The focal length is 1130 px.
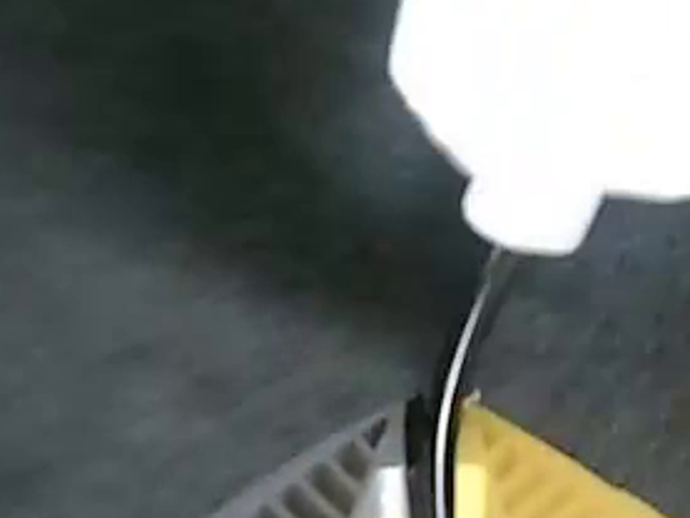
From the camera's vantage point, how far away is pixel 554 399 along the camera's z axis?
149 mm

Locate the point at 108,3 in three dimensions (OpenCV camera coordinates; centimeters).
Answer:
(-2.4, -2.6, 11.9)

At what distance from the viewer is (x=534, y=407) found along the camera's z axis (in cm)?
15.0

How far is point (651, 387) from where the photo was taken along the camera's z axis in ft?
0.489

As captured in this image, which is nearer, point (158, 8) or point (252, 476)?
point (158, 8)

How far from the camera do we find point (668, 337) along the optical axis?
0.475 feet

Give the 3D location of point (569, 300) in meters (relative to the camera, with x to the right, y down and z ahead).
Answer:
(0.028, 0.005, 0.141)

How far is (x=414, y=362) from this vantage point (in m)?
0.144

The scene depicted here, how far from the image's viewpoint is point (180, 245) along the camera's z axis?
5.27 inches

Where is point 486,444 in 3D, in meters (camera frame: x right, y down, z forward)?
(0.016, 0.021, 0.126)

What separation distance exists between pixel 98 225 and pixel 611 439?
73 mm

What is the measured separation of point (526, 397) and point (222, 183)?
0.164 ft

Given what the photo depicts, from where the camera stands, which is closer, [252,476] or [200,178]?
[200,178]

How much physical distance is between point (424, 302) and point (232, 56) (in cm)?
3.8

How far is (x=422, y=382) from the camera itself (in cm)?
14.6

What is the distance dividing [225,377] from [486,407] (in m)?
0.034

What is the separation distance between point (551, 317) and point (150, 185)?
52 millimetres

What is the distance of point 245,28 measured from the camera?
12.1 cm

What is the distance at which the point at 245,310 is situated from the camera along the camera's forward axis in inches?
5.47

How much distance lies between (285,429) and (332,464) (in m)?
0.032
